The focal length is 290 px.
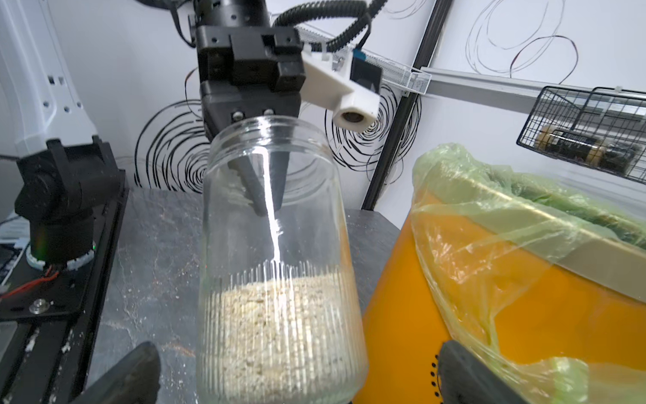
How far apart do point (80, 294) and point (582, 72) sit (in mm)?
888

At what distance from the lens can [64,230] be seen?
31.6 cm

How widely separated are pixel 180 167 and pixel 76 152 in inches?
14.95

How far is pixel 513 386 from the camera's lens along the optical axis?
0.202 meters

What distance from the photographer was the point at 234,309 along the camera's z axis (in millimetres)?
116

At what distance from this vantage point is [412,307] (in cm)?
26.6

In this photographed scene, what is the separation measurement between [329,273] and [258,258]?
0.106 feet

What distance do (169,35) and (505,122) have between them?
0.769 metres

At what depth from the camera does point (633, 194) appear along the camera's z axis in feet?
1.743

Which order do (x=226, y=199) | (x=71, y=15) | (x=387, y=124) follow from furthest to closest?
1. (x=387, y=124)
2. (x=71, y=15)
3. (x=226, y=199)

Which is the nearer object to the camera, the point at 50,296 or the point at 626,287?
the point at 626,287

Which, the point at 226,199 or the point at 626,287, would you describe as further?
the point at 626,287

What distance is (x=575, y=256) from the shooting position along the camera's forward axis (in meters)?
0.189

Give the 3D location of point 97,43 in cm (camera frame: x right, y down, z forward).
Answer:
(-43.3, -28.3, 50.4)

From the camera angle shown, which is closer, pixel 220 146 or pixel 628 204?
pixel 220 146

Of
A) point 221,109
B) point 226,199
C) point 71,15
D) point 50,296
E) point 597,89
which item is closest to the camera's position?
point 226,199

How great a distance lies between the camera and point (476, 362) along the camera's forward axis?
0.285 ft

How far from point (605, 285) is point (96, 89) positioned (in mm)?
759

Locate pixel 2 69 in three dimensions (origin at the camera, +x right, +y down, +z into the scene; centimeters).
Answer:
(-33.2, -12.8, 26.4)

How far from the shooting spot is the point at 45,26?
0.907 ft

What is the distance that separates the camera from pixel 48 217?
0.294 meters

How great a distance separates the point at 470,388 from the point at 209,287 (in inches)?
3.98

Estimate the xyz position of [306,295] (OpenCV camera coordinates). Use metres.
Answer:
(-0.008, 0.036, 0.120)
